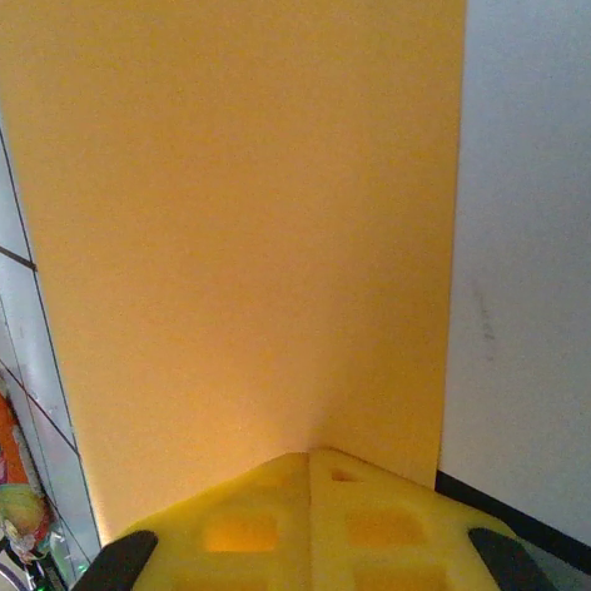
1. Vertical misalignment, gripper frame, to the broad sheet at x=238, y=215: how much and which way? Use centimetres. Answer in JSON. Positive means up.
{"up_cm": 4.6}
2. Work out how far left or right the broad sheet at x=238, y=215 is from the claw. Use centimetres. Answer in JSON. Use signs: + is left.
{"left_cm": 1.3}
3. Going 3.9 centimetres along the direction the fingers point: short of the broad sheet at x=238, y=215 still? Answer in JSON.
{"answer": false}
